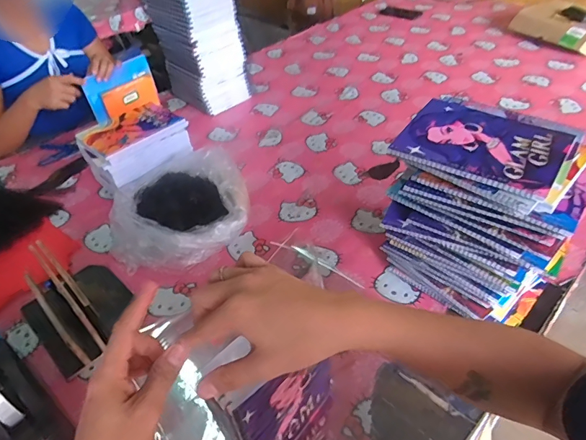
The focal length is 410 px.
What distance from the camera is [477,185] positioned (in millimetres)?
505

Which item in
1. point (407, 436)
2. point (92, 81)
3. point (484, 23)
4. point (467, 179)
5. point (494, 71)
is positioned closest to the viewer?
point (467, 179)

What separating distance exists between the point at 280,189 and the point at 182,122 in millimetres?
268

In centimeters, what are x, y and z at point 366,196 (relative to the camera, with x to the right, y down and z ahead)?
(16.0, -5.1, 89.8)

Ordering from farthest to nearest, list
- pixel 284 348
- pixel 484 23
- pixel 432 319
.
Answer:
1. pixel 484 23
2. pixel 432 319
3. pixel 284 348

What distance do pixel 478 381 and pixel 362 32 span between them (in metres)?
1.558

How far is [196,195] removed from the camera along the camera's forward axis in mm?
817

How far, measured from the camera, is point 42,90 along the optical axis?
3.445 feet

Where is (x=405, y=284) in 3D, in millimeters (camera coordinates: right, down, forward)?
(199, 114, 732)

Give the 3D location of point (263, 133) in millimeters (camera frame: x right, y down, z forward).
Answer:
(-81, -238, 1140)

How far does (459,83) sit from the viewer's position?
4.352 ft

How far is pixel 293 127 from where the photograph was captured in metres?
1.160

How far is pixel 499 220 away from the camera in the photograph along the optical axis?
51.9 cm

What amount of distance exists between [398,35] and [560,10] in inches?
22.76

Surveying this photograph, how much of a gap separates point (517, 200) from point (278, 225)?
49.1cm

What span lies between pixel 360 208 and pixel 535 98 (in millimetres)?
732

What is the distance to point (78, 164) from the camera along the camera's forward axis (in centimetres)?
107.7

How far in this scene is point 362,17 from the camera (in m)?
1.712

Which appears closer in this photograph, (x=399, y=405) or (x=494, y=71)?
(x=399, y=405)

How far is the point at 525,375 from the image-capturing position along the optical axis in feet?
1.120

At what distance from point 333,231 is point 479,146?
367 mm

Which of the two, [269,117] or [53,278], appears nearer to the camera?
[53,278]

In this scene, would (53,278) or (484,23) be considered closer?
(53,278)
